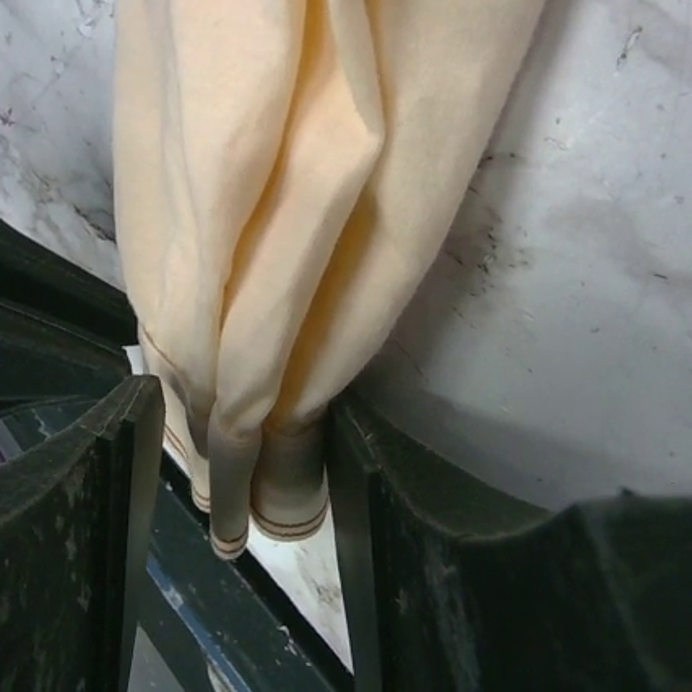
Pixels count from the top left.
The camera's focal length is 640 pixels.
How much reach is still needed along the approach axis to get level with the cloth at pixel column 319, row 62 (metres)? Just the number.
0.010

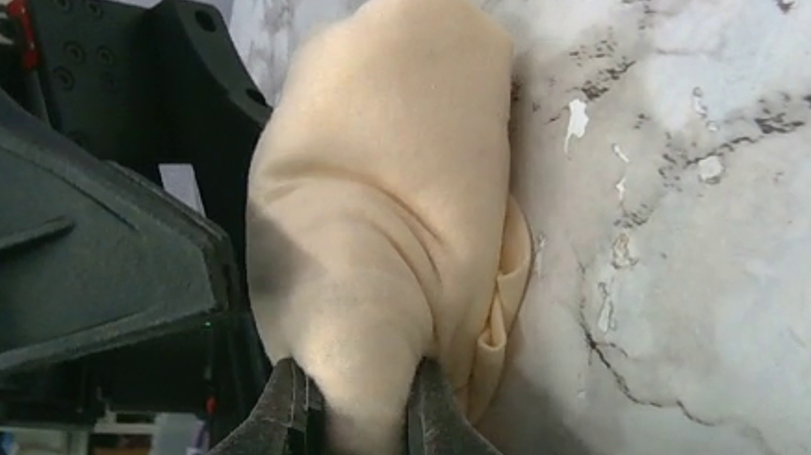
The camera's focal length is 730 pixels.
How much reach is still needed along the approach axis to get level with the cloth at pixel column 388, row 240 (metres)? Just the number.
0.008

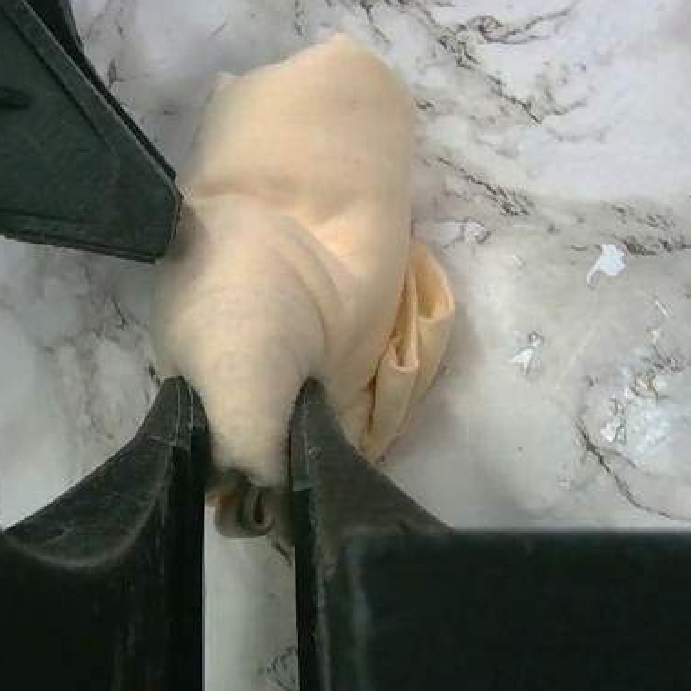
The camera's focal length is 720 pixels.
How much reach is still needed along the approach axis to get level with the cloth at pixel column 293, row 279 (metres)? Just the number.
0.009

